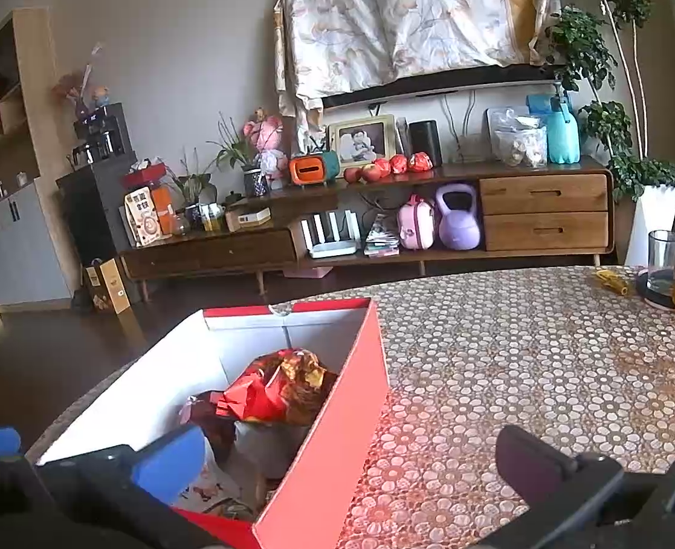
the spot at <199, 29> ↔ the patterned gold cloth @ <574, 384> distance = 2.4m
